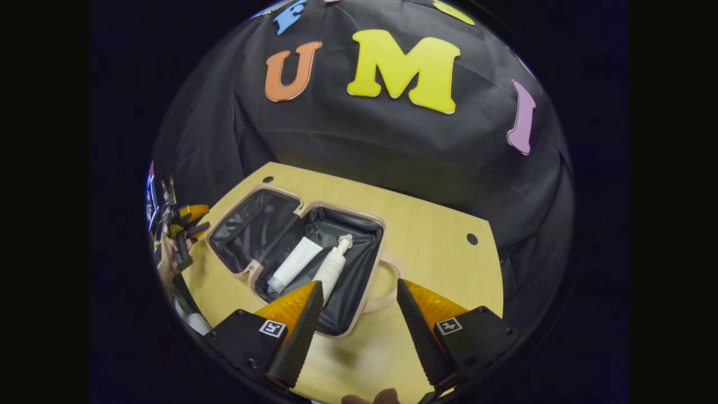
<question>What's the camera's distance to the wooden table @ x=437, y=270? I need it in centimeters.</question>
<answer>43 cm</answer>
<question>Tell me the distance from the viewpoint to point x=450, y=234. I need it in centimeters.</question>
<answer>53 cm</answer>
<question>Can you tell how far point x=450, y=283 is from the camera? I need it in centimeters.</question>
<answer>40 cm</answer>
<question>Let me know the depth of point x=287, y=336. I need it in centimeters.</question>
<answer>7 cm</answer>
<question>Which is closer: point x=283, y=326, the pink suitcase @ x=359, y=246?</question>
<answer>point x=283, y=326</answer>
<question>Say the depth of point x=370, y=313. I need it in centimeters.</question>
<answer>34 cm</answer>
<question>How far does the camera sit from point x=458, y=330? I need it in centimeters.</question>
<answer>6 cm</answer>
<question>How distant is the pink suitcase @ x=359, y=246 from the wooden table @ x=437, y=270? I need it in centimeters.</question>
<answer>22 cm</answer>
